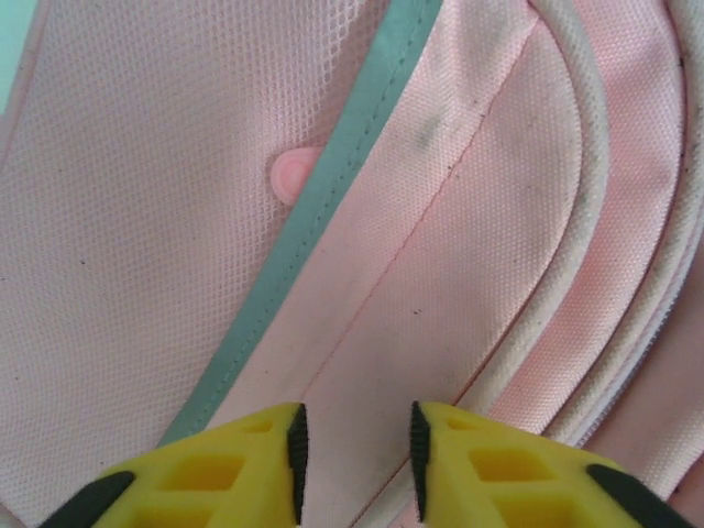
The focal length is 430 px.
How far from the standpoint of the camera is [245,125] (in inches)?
4.03

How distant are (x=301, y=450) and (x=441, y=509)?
1.22 inches

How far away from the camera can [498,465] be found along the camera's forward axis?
2.81 inches

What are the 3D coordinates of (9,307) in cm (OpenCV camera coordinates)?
(-9.9, 1.3, 12.3)

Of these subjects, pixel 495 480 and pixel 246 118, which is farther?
pixel 246 118

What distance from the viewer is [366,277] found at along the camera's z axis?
0.343 feet

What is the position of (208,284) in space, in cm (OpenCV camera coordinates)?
(-3.7, 0.5, 11.2)

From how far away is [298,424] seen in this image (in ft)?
0.27

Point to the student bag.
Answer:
[473, 253]

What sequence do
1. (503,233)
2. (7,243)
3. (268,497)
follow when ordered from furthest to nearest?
(7,243), (503,233), (268,497)

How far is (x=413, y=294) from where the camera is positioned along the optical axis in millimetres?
103

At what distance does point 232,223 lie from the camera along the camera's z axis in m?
0.11

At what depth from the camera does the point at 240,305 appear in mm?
112

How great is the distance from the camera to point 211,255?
110 millimetres

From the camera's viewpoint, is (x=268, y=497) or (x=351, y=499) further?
(x=351, y=499)

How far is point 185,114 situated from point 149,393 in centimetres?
7.6

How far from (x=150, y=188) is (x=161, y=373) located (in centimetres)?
5.1

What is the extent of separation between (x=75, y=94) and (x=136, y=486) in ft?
0.32
